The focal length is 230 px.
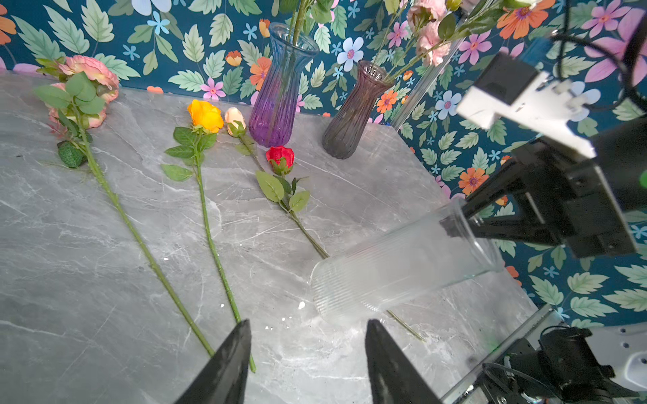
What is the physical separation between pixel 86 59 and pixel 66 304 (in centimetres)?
37.2

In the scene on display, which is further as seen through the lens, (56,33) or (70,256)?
(56,33)

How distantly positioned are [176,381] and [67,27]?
0.611 m

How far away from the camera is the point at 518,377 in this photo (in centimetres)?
39.1

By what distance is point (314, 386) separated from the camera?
12.04 inches

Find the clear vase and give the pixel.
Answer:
[403, 266]

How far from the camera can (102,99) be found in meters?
0.393

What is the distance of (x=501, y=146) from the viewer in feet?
2.225

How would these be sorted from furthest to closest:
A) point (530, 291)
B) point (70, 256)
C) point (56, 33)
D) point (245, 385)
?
point (530, 291)
point (56, 33)
point (70, 256)
point (245, 385)

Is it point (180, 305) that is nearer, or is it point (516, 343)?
point (180, 305)

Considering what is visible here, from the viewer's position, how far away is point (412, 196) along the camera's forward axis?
0.676m

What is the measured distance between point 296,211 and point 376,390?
1.308 ft

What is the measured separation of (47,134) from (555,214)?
2.180ft

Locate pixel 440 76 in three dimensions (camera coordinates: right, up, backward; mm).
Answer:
(471, 432, -815)

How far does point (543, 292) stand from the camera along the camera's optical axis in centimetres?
62.2

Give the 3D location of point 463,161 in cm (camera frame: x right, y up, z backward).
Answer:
(52.2, 13.9, -77.0)

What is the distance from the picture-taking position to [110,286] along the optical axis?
0.287 m

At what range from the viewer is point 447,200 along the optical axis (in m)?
0.747
